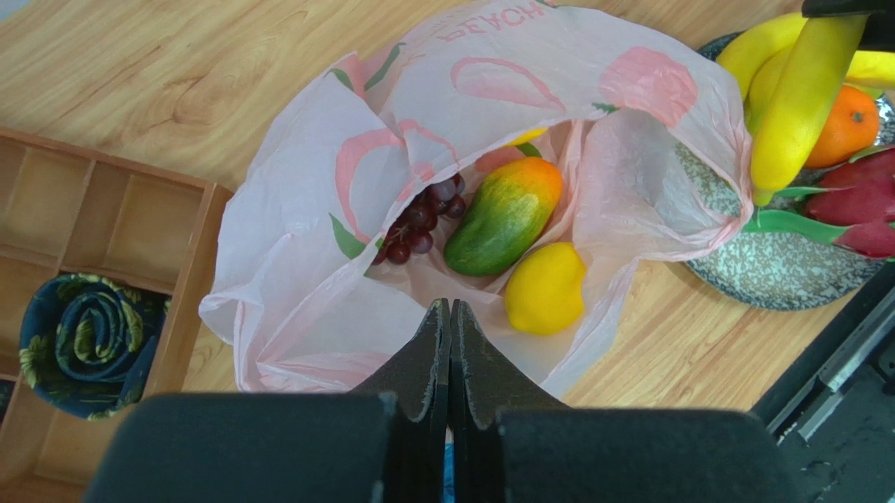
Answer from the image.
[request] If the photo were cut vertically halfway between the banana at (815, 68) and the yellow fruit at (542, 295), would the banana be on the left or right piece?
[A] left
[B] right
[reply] B
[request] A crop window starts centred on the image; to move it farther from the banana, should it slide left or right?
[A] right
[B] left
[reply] B
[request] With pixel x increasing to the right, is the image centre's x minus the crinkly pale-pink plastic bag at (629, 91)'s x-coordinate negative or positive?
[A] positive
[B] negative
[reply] B
